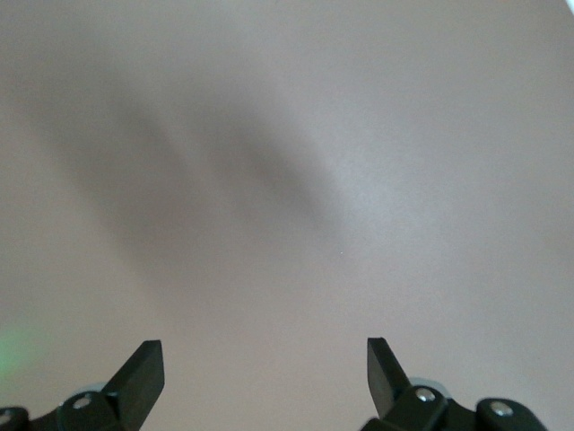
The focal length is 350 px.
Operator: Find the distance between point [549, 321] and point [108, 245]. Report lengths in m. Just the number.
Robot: 0.625
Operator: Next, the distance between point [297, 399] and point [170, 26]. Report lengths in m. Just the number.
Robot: 0.551
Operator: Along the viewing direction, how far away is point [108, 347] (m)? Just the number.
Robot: 0.530
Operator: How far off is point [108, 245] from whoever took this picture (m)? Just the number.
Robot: 0.504
